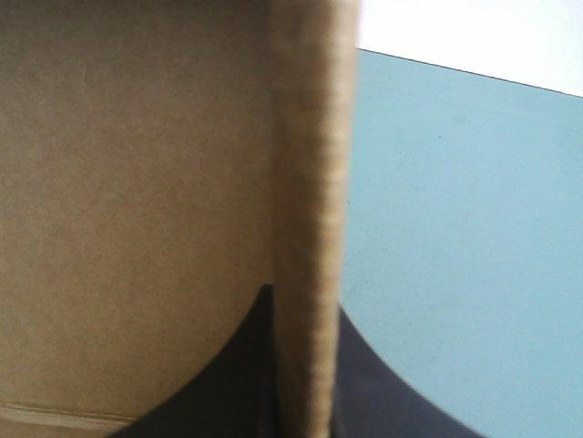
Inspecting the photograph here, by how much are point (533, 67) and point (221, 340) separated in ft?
1.83

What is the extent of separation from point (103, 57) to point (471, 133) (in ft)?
1.52

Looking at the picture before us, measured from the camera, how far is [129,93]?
164 millimetres

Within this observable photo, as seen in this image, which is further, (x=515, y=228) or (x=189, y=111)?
(x=515, y=228)

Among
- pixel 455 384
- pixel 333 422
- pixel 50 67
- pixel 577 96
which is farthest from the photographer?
pixel 577 96

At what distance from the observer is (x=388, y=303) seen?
1.467 feet

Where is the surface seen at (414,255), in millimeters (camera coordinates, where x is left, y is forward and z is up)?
(-129, 468, -60)

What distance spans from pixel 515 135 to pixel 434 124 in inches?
3.67

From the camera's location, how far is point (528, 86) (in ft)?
1.84

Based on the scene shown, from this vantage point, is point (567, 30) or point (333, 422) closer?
point (333, 422)

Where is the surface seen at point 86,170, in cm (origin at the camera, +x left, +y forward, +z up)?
(7.7, 17.2, 1.0)

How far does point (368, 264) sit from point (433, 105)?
21.9 cm

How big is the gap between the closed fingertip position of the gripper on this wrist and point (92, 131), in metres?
0.10

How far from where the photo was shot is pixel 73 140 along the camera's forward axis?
6.63 inches

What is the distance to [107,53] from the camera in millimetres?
161

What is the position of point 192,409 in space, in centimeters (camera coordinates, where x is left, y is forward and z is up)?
(1.4, 6.6, -3.1)

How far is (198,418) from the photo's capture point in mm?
63

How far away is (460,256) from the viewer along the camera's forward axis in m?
0.47

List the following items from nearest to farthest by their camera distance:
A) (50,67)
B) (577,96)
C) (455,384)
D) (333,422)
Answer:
1. (333,422)
2. (50,67)
3. (455,384)
4. (577,96)

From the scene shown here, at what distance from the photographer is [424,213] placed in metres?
0.49

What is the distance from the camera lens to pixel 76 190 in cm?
17.3

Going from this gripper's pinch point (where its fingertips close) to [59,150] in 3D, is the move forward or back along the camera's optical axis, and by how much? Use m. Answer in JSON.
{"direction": "forward", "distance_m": 0.047}

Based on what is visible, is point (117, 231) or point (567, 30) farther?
point (567, 30)

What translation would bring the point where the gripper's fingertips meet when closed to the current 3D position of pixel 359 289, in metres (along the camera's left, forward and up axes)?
(-0.068, 0.329, -0.060)

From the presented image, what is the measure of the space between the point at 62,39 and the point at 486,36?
1.852 feet

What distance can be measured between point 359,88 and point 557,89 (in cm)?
24.3

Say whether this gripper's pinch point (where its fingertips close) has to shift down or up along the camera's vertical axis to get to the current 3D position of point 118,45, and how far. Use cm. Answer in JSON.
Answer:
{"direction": "up", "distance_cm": 8.6}
